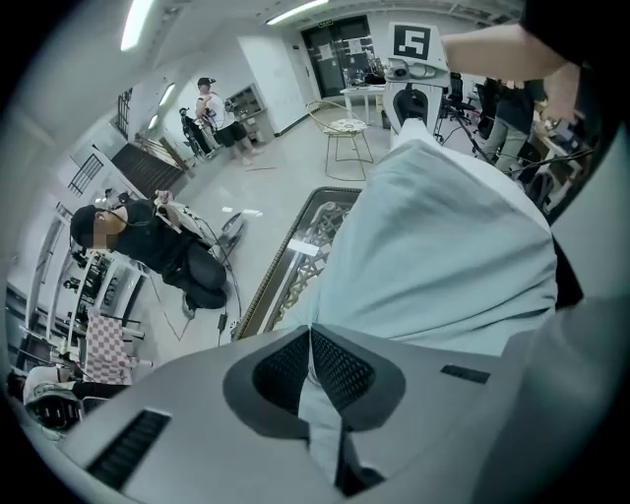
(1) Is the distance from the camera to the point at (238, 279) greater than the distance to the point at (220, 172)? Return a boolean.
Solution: False
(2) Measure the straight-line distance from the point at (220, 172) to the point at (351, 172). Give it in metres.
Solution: 2.84 meters
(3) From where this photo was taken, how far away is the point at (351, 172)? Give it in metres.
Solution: 1.49 meters
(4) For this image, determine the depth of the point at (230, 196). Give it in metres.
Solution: 1.97 meters
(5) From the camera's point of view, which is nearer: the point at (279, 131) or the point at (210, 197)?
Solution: The point at (210, 197)
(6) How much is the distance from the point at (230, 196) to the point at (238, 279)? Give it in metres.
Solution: 1.44 meters
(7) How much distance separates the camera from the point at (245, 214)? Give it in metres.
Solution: 1.61 meters
